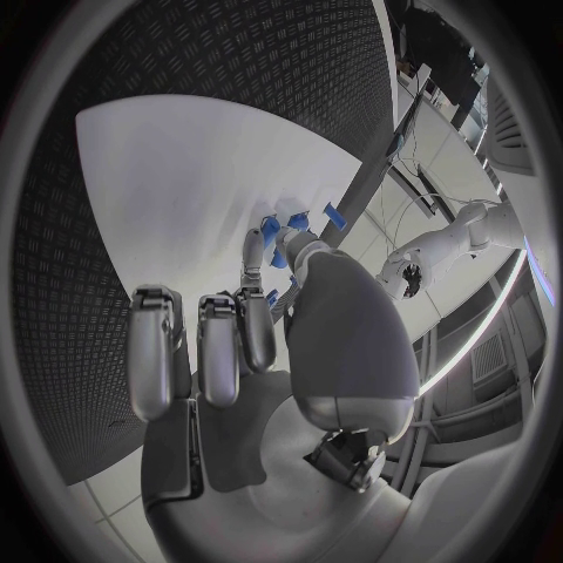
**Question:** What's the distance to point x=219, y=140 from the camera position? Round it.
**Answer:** Around 3 inches.

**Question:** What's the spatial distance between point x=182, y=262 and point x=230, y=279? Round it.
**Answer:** Around 3 inches.

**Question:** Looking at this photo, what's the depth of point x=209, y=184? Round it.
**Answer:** Around 3 inches.

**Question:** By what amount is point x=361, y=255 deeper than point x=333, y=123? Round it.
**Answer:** Around 47 inches.

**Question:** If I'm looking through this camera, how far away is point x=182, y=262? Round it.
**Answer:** Around 4 inches.

